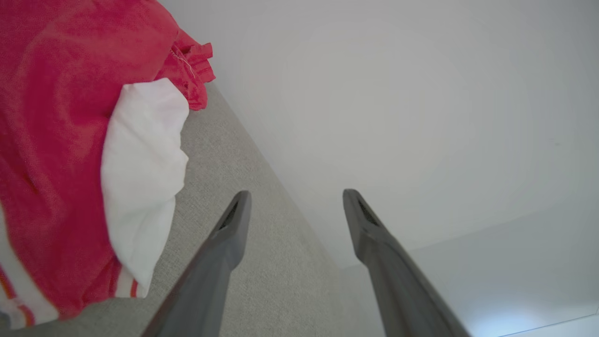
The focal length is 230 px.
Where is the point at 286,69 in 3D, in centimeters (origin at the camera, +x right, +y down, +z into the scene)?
(-2.6, -20.6, 50.6)

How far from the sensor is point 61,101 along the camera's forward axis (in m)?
0.121

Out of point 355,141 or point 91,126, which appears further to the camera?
point 355,141

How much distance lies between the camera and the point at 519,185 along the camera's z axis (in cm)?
65.6

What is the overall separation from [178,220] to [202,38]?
424 mm

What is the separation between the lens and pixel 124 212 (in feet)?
0.453

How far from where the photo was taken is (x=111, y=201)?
0.447ft

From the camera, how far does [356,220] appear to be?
0.086 m

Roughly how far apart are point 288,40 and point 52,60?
0.421m

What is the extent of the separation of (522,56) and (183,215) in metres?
0.706

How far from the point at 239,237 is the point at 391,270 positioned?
0.055m

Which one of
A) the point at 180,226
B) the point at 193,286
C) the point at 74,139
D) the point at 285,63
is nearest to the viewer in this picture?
the point at 193,286

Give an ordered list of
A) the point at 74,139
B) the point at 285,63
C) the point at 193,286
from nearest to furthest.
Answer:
the point at 193,286 < the point at 74,139 < the point at 285,63

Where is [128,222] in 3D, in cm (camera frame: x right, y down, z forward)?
(-10.3, 3.6, 13.8)

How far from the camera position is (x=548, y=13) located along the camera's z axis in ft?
1.417

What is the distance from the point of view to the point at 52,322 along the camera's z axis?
0.118m

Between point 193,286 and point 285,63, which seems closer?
point 193,286

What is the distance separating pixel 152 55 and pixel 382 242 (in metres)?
0.204

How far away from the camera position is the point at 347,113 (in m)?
0.551

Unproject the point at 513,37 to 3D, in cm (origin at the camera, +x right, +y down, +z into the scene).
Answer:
(44.9, -26.2, 45.8)

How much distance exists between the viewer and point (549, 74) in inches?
19.45

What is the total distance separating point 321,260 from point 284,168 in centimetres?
26.1
